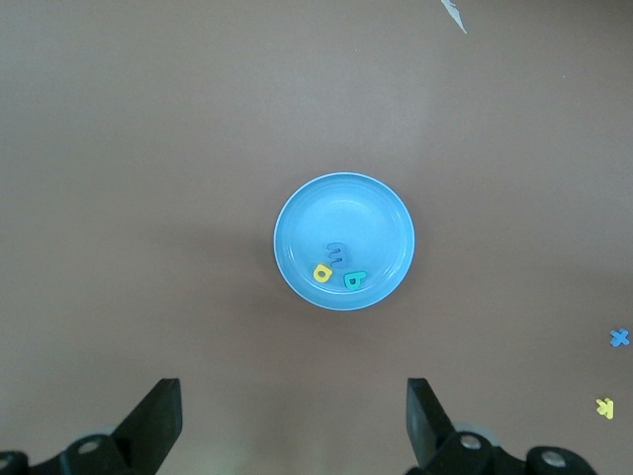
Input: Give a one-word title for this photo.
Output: Letters
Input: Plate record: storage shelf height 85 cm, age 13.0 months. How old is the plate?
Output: 13.0 months
Input: Depth estimate for the blue plate at (336, 203), please.
Output: 54.5 cm
Input: what depth is the point at (164, 332) at
Output: 58.9 cm
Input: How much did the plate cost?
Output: The photo doesn't show the plate's price, so I can't tell.
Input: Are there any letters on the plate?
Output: Yes, there are small colourful letters on it.
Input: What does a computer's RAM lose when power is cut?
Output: Its stored data
